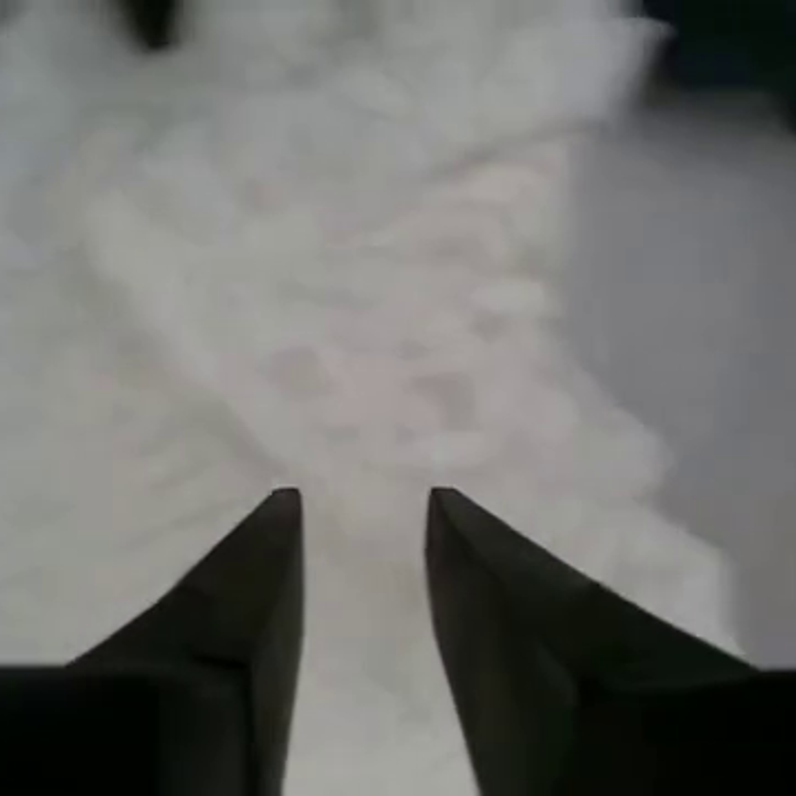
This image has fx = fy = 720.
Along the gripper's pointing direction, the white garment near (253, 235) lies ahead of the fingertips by 141 millimeters.
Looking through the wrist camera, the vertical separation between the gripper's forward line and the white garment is 24 millimeters up.
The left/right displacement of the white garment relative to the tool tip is 24 millimeters left.
